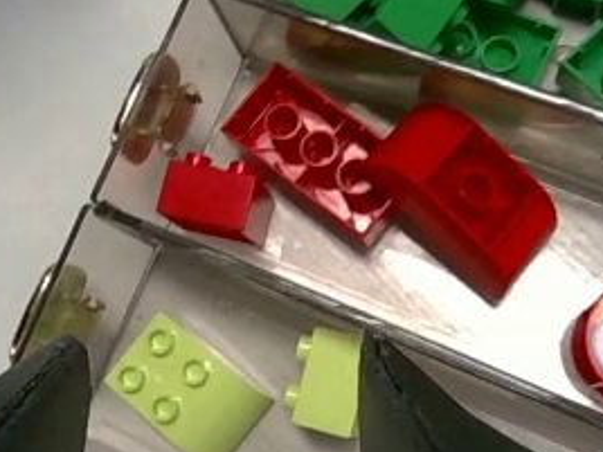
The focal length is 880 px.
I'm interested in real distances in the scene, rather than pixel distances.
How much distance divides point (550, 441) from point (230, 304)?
0.119 m

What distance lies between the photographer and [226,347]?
0.318m

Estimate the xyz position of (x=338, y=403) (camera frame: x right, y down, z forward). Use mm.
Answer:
(11, 56, 275)

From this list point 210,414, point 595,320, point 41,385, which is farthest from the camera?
point 210,414

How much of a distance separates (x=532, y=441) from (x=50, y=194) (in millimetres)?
200

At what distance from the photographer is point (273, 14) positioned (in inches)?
10.98

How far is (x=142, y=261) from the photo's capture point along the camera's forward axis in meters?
0.320

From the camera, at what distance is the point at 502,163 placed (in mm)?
286

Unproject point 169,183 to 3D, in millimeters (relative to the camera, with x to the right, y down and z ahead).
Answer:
(-44, -14, 296)

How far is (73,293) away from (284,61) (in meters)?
0.110

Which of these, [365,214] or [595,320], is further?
[365,214]

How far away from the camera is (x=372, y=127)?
318 mm

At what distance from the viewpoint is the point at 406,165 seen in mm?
279

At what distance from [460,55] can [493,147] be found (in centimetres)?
4.4

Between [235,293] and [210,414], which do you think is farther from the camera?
[235,293]

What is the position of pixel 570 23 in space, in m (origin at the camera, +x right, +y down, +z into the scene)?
(0.096, -0.072, 0.322)

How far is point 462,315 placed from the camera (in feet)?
1.004

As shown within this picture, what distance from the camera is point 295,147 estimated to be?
31.1 centimetres

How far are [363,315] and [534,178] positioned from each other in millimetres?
78

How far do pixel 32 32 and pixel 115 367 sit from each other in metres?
0.147

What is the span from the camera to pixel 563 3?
31.6cm

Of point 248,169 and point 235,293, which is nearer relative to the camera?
point 248,169

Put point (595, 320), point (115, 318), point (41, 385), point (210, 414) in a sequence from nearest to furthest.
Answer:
point (41, 385) < point (595, 320) < point (210, 414) < point (115, 318)
